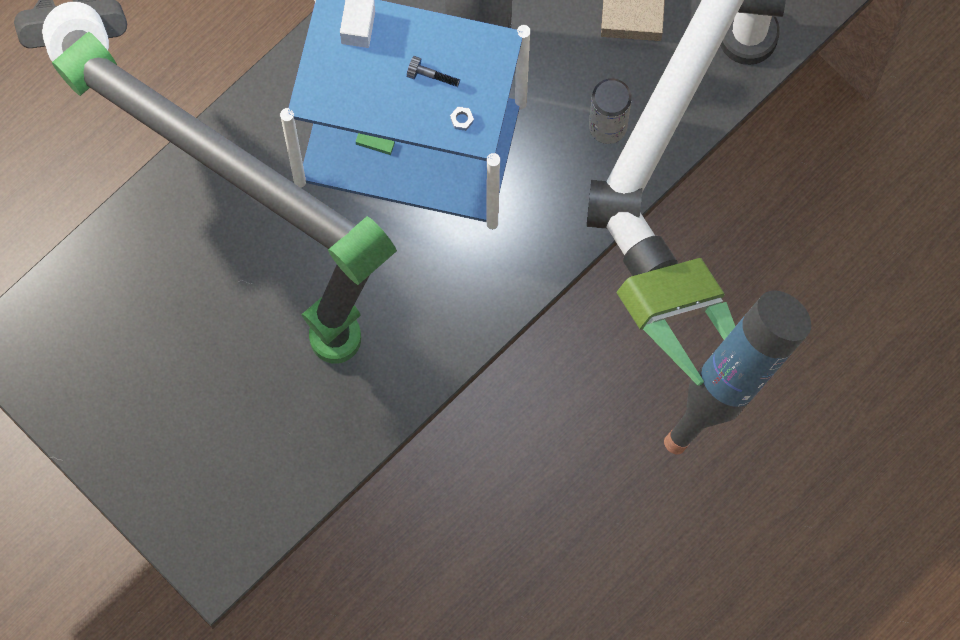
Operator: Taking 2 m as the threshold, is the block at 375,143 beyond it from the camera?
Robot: Yes
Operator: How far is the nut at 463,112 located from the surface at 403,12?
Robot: About 0.16 m
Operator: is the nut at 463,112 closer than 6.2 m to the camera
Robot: Yes
